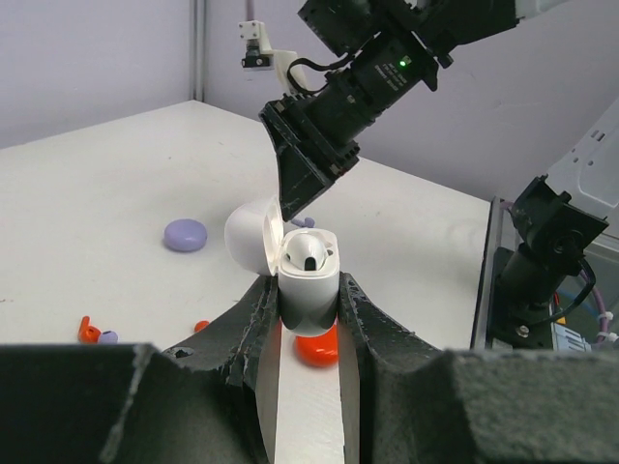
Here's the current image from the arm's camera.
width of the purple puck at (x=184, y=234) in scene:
2 inches.
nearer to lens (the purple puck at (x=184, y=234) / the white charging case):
The white charging case.
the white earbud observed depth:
5 inches.
